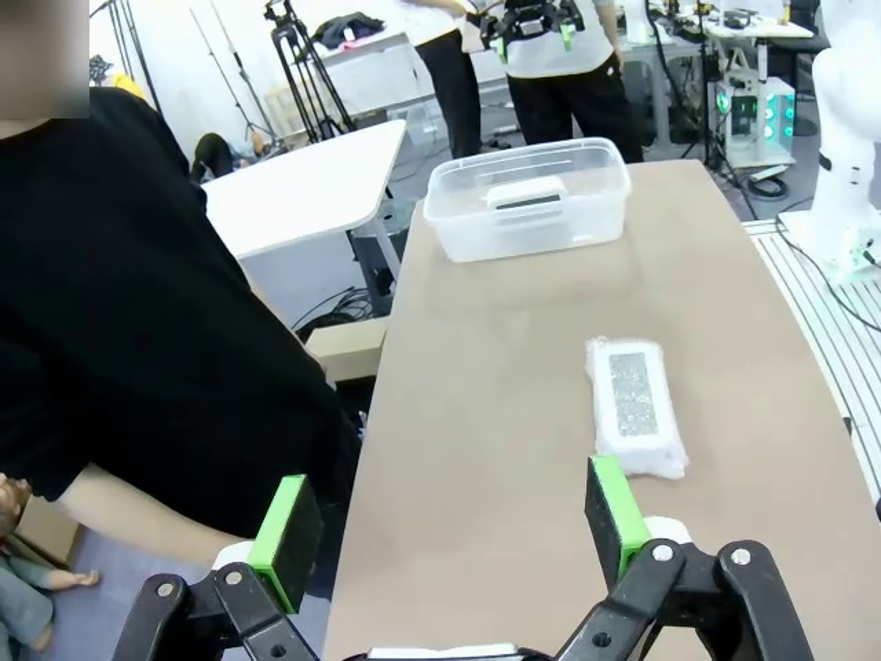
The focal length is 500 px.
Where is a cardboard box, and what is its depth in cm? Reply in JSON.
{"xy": [347, 350], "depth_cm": 176.3}
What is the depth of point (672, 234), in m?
0.75
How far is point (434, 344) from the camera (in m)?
0.71
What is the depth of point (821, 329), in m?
0.68
